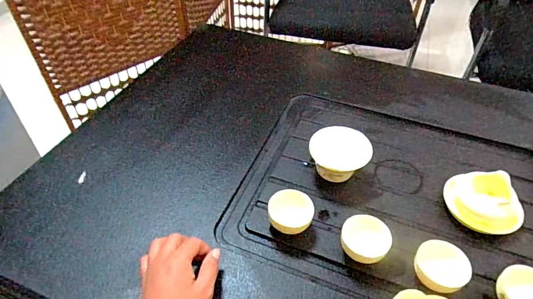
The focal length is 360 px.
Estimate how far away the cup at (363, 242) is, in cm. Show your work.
Endpoints: (340, 239), (392, 239)
True size ≈ 6.7 cm
Size in the image = 392 − 340 = 52 px
Distance = focal length × true size / size in the image = 360 × 6.7 / 52 = 46.4 cm
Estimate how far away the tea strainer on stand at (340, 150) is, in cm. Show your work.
Endpoints: (309, 152), (373, 152)
True size ≈ 9.9 cm
Size in the image = 373 − 309 = 64 px
Distance = focal length × true size / size in the image = 360 × 9.9 / 64 = 55.7 cm
